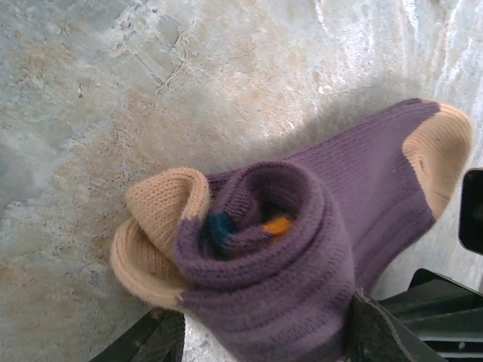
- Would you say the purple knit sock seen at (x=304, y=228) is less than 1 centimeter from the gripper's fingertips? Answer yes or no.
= no
